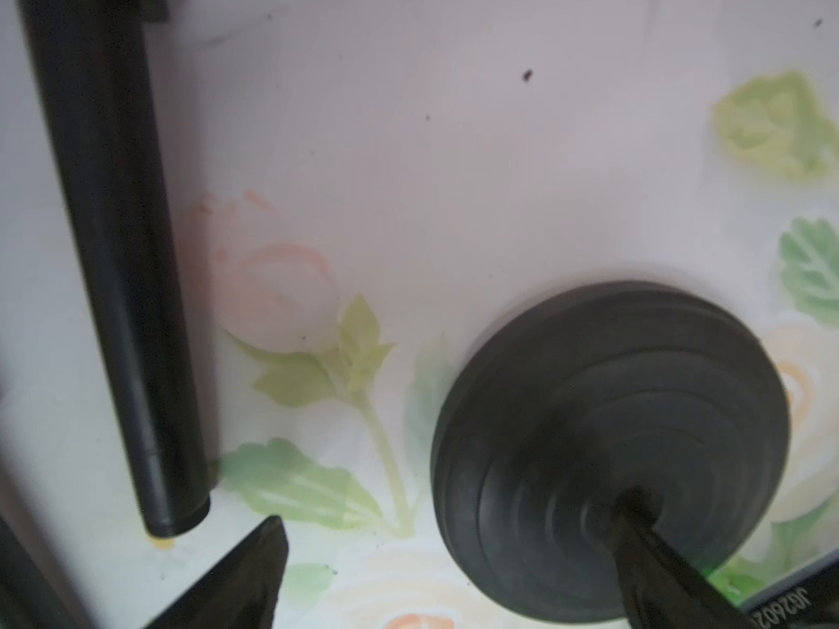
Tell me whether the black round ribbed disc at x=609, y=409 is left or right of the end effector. Right, judging by the image.
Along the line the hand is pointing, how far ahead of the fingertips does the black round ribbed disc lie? 1.5 centimeters along the approach axis.
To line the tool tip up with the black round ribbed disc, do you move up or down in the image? Direction: up.
